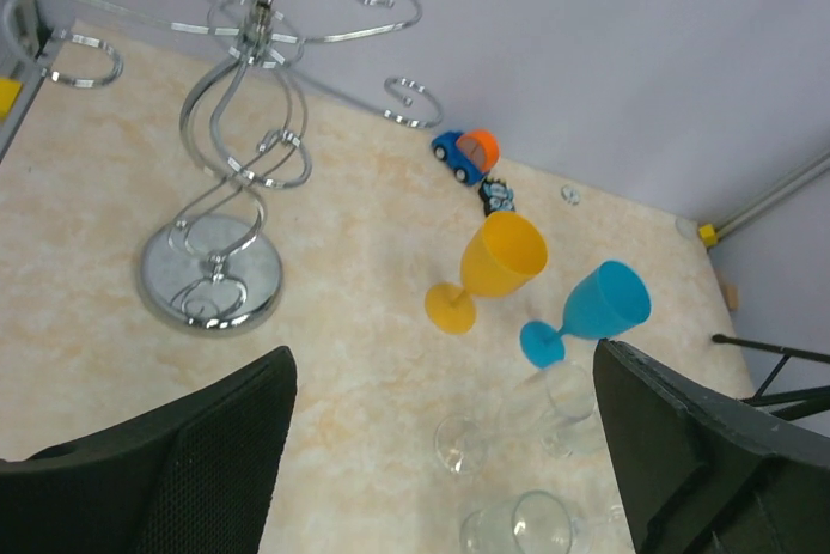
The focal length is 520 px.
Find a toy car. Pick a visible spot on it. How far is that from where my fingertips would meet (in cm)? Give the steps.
Where the fingertips would meet: pixel (452, 354), depth ≈ 14.9 cm
Toy car: pixel (467, 150), depth ≈ 78.9 cm
Ahead = object depth − fingertip depth = 78.9 − 14.9 = 64.0 cm
Right of the fingertips ≈ 2.3 cm
Down from the fingertips ≈ -22.8 cm
Straight-line distance = √(ahead² + right² + down²) = √(64.0² + 2.3² + (-22.8)²) = 68.0 cm
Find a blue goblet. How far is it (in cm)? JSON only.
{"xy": [606, 308], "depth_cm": 58.1}
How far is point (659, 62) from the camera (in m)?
0.75
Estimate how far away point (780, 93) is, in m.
0.81
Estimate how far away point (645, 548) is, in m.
0.11
